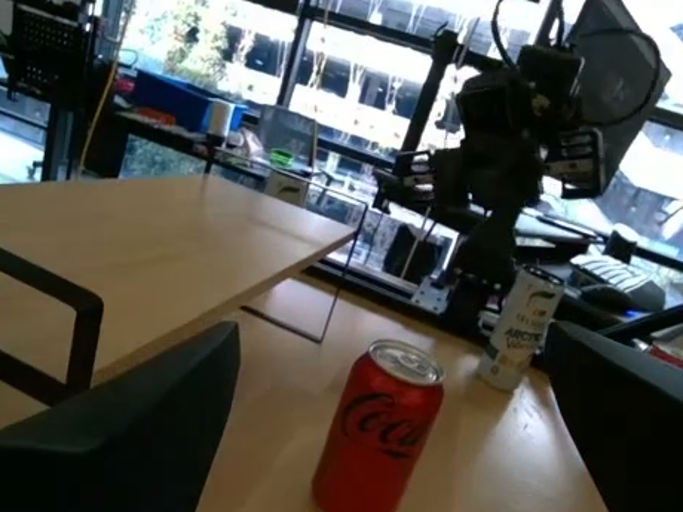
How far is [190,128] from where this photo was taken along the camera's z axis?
7.589 feet

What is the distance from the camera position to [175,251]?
1.037ft

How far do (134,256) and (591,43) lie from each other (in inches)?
40.51

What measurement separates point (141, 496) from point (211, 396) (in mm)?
24

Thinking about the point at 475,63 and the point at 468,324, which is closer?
the point at 468,324

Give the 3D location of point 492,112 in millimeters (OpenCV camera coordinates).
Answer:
(136, -130, 432)

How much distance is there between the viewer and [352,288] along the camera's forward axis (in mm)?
783

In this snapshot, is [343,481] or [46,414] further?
[343,481]

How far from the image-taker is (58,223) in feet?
0.98

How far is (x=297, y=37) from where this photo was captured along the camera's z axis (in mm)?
3371

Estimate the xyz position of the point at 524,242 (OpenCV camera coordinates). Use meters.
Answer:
(0.447, -0.032, 1.168)

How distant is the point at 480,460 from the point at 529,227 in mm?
872

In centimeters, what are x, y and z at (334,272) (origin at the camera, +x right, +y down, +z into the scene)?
(-1.1, 2.7, 80.1)

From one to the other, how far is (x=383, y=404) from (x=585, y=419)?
0.723 feet

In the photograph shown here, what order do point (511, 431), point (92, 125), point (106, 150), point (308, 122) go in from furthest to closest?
point (308, 122)
point (106, 150)
point (92, 125)
point (511, 431)

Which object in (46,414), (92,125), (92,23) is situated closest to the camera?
(46,414)

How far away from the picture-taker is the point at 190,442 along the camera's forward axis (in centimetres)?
8.3

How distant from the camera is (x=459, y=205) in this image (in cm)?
44.2

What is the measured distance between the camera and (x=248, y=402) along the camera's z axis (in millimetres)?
430

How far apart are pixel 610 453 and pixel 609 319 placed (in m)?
0.92

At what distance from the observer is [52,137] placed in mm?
2631

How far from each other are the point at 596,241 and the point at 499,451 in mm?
1127

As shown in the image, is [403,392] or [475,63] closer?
[403,392]
